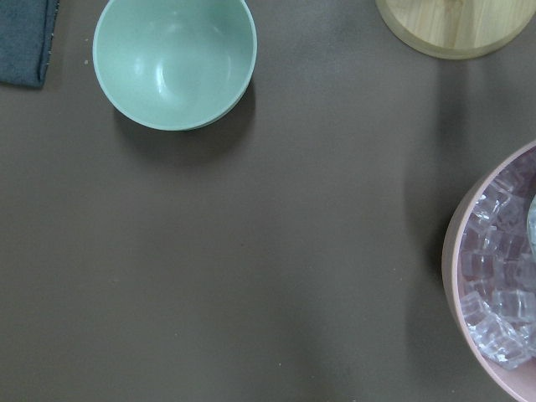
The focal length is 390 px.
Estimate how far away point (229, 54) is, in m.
0.353
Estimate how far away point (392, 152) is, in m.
0.353
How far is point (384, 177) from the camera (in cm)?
35.3
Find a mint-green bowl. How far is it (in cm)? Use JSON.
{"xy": [173, 60], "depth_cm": 36.2}
